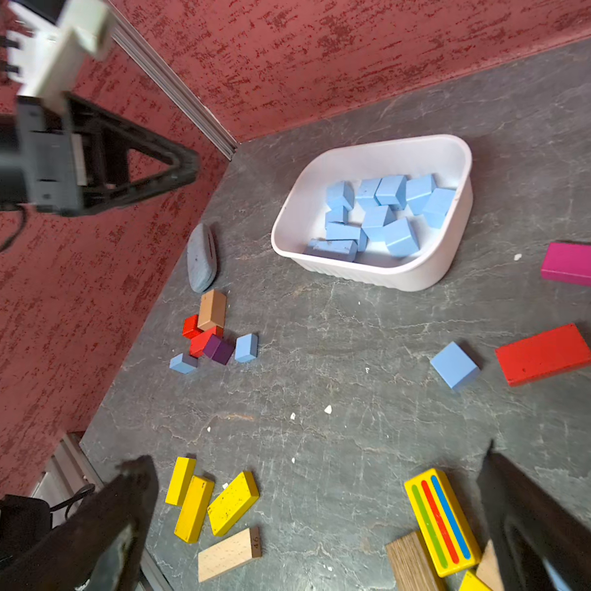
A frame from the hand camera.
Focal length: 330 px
If you extend the line from the yellow block seen at x=236, y=499 through the blue cube seen at x=455, y=366 beyond the blue cube seen at x=455, y=366, does it keep heading right or left horizontally?

right

To bring the blue cube seen at x=455, y=366 within the gripper's grasp, should the gripper travel toward the camera image's right side?

yes

If you crop this photo from the bottom edge upward, is the plain wooden block seen at x=232, y=552 the last of the two to be cut away, compared with the blue cube seen at x=455, y=366?

no

Calling sorted(objects, key=lambda o: o.y) on pixel coordinates with y pointing down, which is last, the yellow block seen at x=236, y=499 or the blue cube seen at x=455, y=366?

the yellow block

